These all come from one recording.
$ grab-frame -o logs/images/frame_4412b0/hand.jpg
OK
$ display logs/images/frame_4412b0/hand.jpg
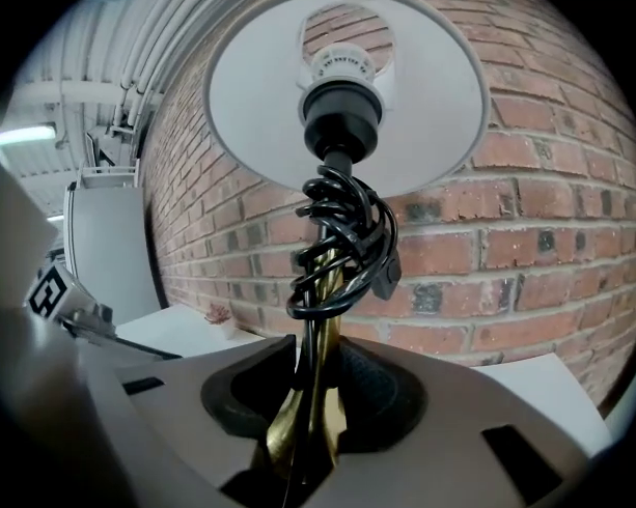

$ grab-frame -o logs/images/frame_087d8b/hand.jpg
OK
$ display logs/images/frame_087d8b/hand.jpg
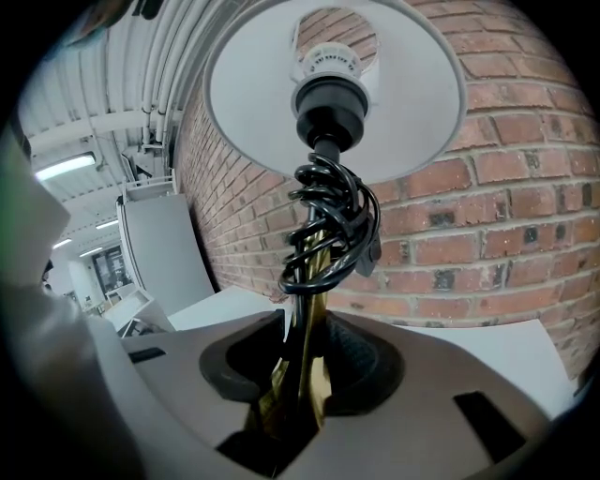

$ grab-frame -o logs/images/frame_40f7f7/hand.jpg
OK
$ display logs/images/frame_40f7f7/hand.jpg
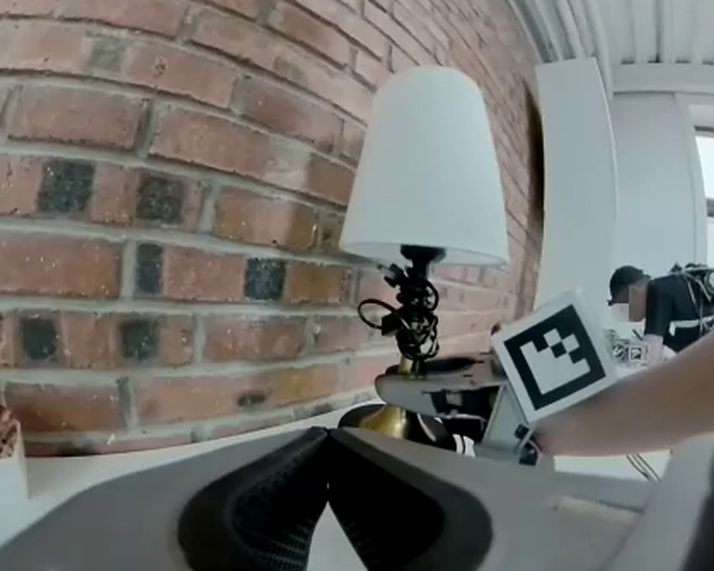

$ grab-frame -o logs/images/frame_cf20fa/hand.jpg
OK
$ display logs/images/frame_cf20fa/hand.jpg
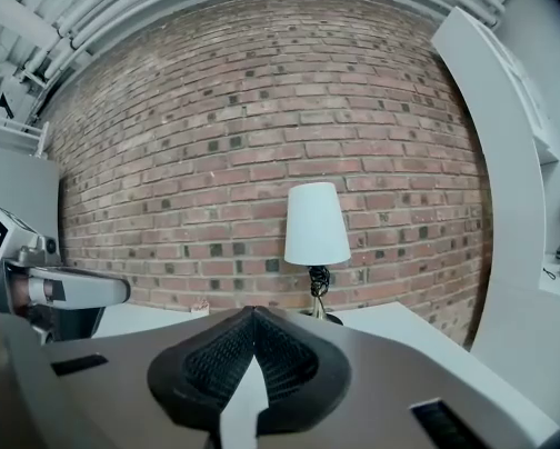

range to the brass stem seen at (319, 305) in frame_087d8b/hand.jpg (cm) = 8.6
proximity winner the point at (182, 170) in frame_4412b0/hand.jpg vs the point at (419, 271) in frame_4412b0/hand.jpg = point at (419, 271) in frame_4412b0/hand.jpg
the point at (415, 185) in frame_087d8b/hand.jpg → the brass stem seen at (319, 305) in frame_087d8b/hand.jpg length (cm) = 23.7
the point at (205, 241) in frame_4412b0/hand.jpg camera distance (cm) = 38.7
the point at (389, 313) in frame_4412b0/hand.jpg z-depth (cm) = 19.5
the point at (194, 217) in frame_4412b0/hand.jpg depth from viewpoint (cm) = 40.6
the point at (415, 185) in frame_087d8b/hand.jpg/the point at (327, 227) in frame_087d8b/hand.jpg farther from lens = point at (415, 185) in frame_087d8b/hand.jpg
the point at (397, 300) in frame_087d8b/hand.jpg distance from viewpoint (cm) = 24.8
